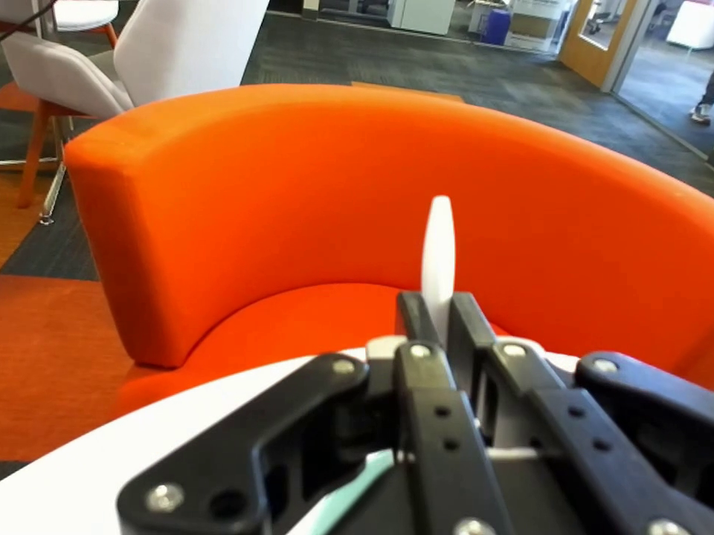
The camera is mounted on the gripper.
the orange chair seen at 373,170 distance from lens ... 96.1 cm
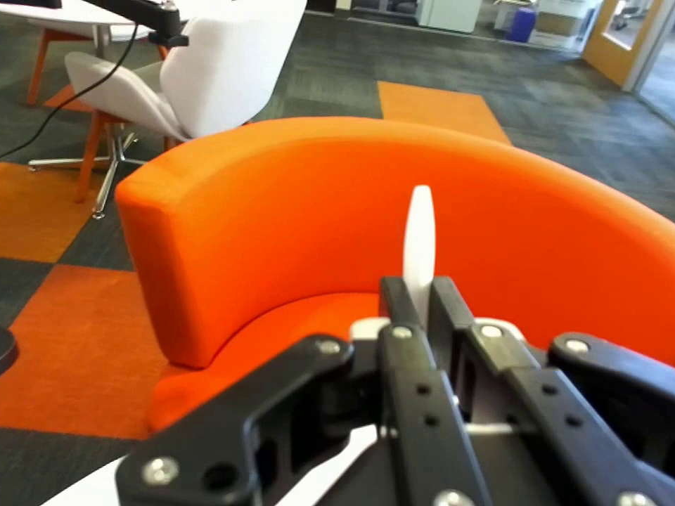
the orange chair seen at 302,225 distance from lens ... 100.3 cm
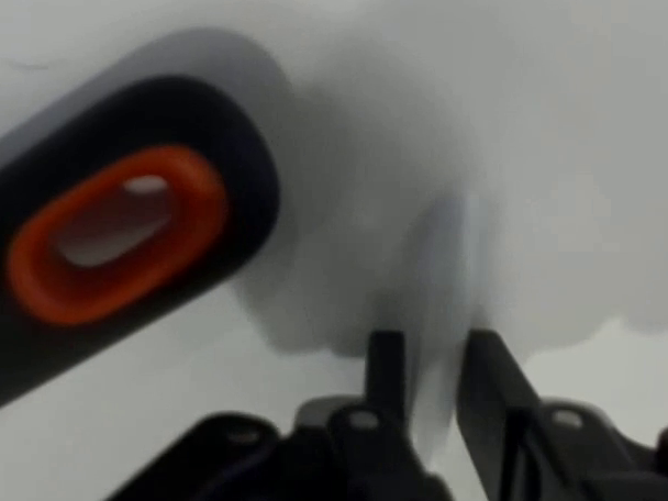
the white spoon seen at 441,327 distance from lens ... 17.2 cm
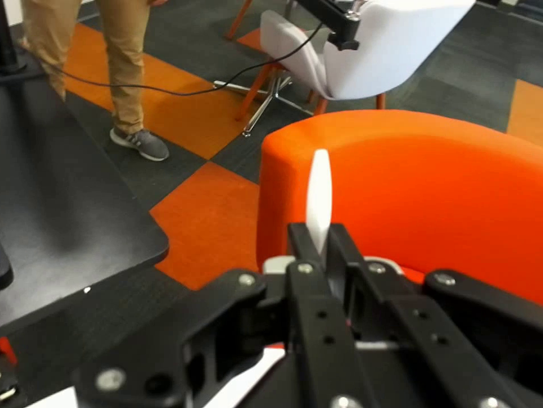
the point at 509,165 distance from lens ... 88.0 cm
